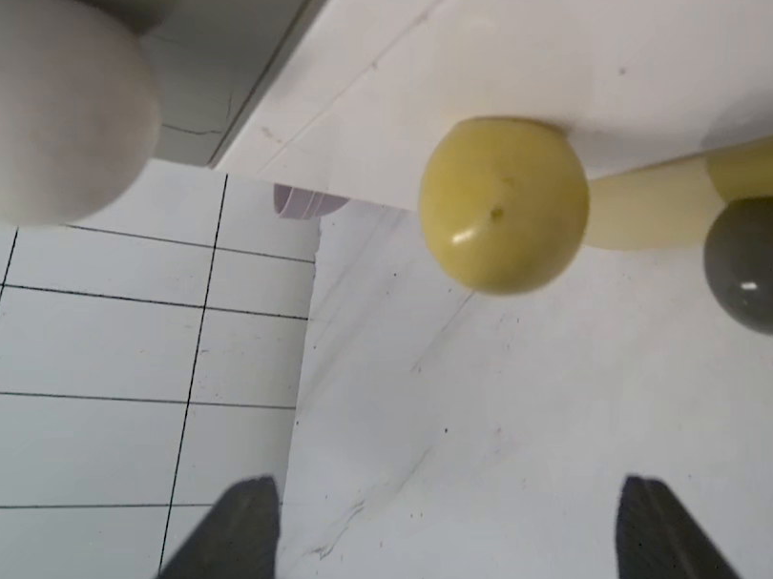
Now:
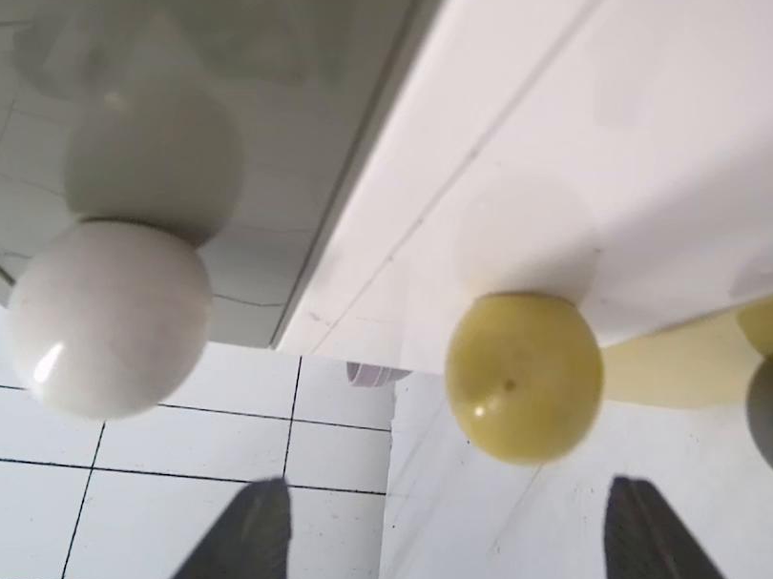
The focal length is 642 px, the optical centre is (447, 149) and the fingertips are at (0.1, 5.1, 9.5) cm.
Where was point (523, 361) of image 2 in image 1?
[511, 189]
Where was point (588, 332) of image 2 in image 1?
[577, 164]
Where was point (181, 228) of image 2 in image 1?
[120, 6]
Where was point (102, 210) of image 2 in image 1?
out of view
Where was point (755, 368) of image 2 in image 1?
[717, 213]
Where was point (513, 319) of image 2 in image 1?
[502, 145]
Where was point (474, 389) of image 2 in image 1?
[454, 216]
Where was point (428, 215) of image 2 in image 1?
[430, 13]
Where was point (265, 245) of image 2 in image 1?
[220, 44]
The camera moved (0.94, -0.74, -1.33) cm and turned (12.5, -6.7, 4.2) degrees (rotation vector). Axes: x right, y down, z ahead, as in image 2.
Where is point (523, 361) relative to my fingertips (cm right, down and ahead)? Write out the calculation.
Match in image 1: (511, 189)
Lens distortion: small
Without the rotation = (511, 189) rotated by (-12.5, 6.7, -4.2) degrees = (601, 328)
Disparity in x = 601 - 523 = 78 px
Pixels from centre = 601 - 447 = 154 px
Depth = (focal length · move right - pixels from centre · move ahead) / disparity = (642 · 0.94 - 154 · (-1.33)) / 78 = (603.48 - (-204.82)) / 78 = 808.3 / 78 = 10.4 cm
Right of the camera ≈ 1.2 cm
Down from the camera ≈ 3.2 cm
Offset = (right, down, depth) - fingertips = (1.2, 3.2, 10.4) - (0.1, 5.1, 9.5) = (1.1, -1.9, 0.9) cm
Would the fingertips close on that exact spot? no
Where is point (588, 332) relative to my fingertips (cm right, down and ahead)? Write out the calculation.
Match in image 1: (577, 164)
Lens distortion: small
Without the rotation = (577, 164) rotated by (-12.5, 6.7, -4.2) degrees = (669, 297)
Disparity in x = 669 - 588 = 81 px
Pixels from centre = 669 - 447 = 222 px
Depth = (focal length · move right - pixels from centre · move ahead) / disparity = (642 · 0.94 - 222 · (-1.33)) / 81 = (603.48 - (-295.26)) / 81 = 898.74 / 81 = 11.1 cm
Right of the camera ≈ 2.4 cm
Down from the camera ≈ 3.0 cm
Offset = (right, down, depth) - fingertips = (2.4, 3.0, 11.1) - (0.1, 5.1, 9.5) = (2.3, -2.1, 1.6) cm
Would the fingertips close on that exact spot? no
